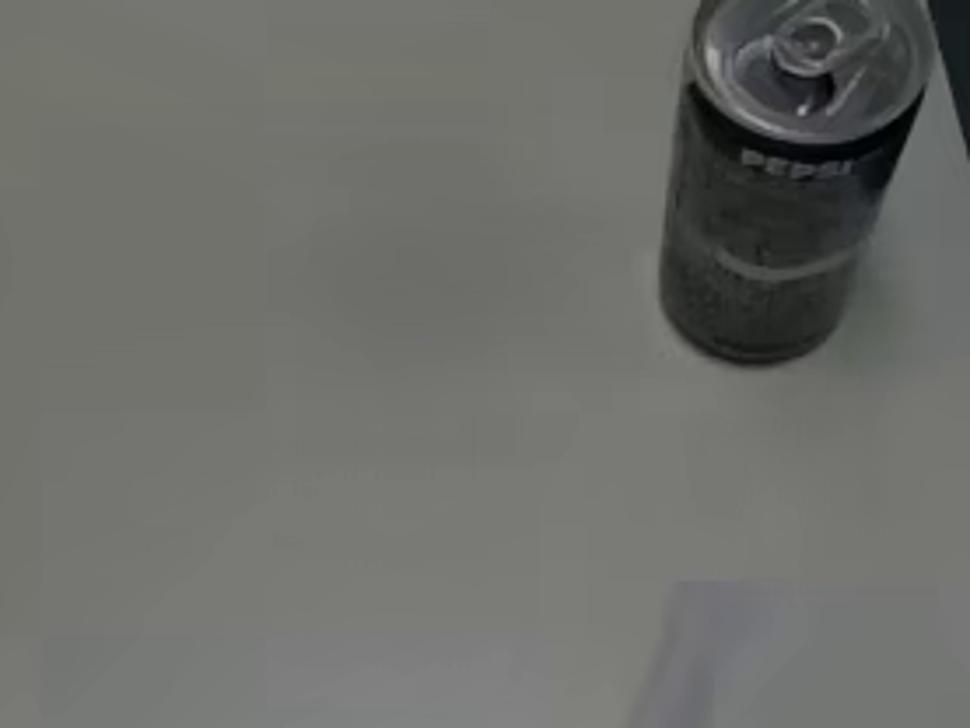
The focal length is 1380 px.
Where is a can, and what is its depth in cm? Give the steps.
Pixel: (793, 106)
Endpoints: (677, 124), (884, 188)
Apparent size = √((884 − 677)² + (188 − 124)²) = 217 px
Real size ≈ 4.8 cm
Depth = focal length × real size / apparent size = 1380 × 4.8 / 217 = 30.5 cm
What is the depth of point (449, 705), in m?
0.340
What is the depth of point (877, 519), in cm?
35.1
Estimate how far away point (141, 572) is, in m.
0.363
